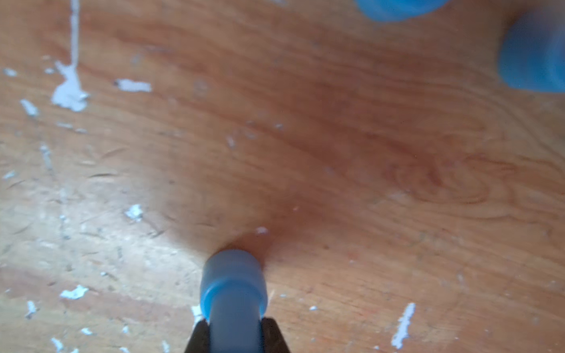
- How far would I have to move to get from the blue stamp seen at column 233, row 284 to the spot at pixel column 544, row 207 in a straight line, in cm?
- ~14 centimetres
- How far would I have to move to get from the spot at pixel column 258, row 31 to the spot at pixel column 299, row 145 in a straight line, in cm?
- ~4 centimetres
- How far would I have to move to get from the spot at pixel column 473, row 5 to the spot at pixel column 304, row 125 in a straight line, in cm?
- ~6 centimetres
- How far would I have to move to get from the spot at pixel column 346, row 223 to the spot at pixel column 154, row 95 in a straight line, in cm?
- ~9 centimetres
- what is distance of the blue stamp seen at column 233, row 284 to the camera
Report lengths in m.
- ~0.10 metres
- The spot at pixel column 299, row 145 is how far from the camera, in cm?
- ~10 centimetres
